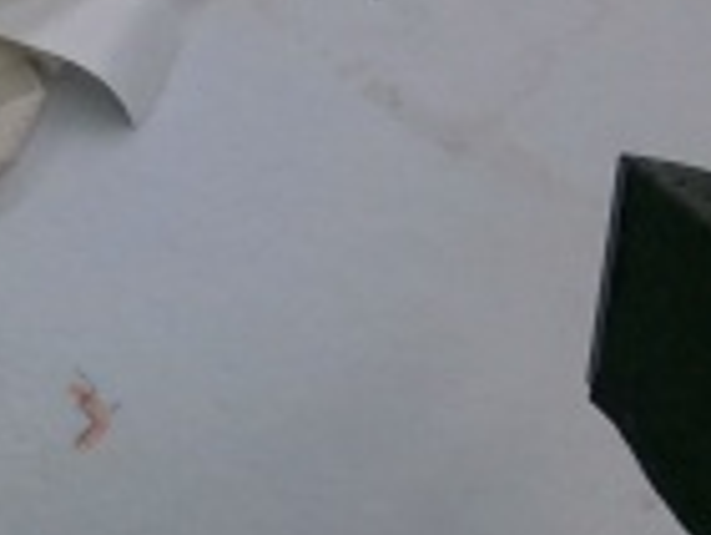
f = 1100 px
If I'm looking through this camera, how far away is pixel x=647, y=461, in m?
0.104 m.
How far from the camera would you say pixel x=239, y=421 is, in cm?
17.5 cm.
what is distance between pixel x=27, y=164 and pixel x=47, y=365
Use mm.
43 mm.
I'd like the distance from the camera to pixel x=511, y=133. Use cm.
22.6 cm.
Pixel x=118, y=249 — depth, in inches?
7.4 in.
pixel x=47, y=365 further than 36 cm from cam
No.
